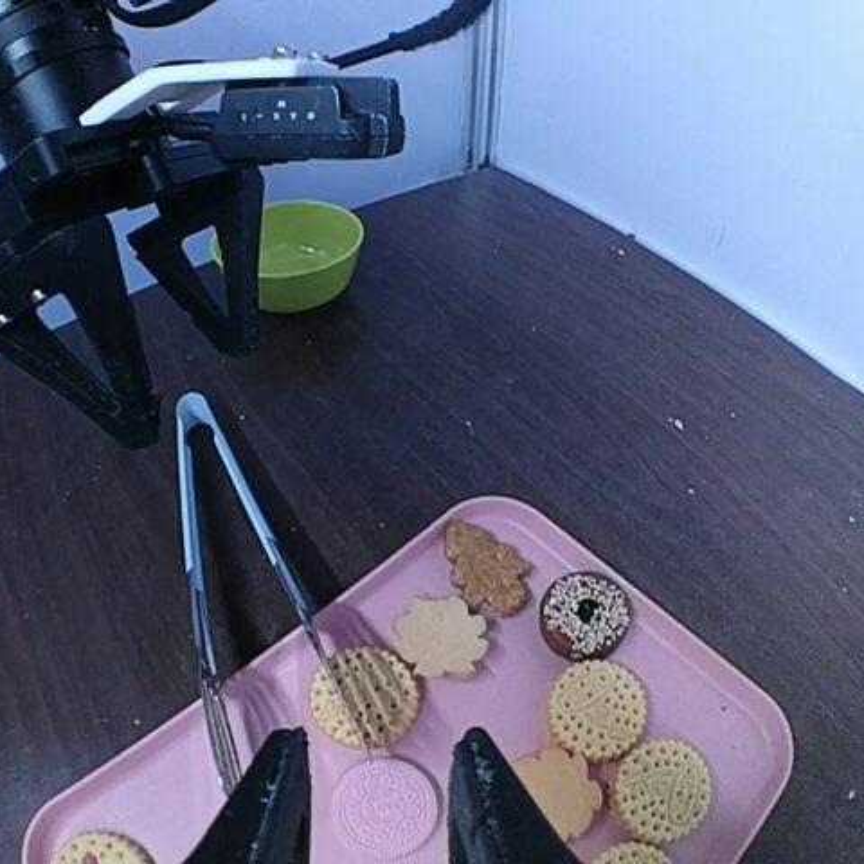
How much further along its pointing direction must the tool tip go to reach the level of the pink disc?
75 mm
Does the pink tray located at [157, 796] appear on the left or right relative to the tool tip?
left
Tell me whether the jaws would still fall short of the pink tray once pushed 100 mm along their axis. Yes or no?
no
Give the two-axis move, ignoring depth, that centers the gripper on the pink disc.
right 5 mm, down 145 mm
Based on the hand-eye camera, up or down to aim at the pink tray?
down
